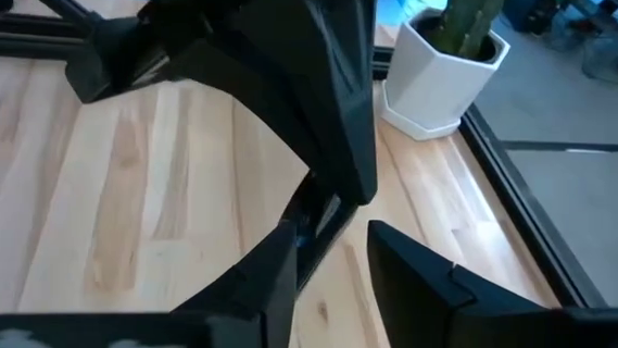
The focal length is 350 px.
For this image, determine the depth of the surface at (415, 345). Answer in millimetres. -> 73 millimetres
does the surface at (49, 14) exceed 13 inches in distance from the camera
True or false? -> True
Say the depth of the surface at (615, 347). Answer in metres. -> 0.036 metres
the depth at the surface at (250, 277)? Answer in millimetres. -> 68 millimetres
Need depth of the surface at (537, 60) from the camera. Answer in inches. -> 110.3 inches
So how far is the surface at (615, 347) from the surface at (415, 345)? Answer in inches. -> 1.7 inches
